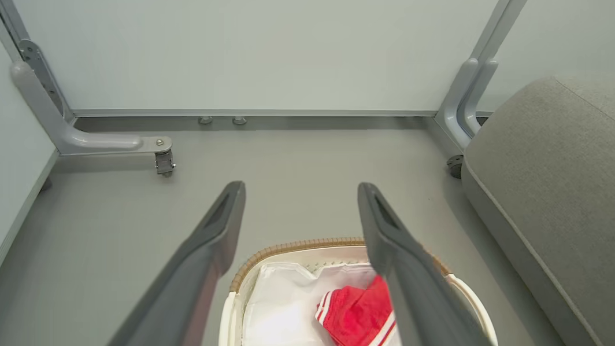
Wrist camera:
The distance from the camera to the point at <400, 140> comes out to eighty-three centimetres.
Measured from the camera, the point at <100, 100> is sixty centimetres away.
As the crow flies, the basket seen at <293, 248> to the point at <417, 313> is thirty-two centimetres.
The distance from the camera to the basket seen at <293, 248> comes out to thirty-eight centimetres.
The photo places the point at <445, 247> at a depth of sixty centimetres.
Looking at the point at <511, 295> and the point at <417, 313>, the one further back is the point at <511, 295>.
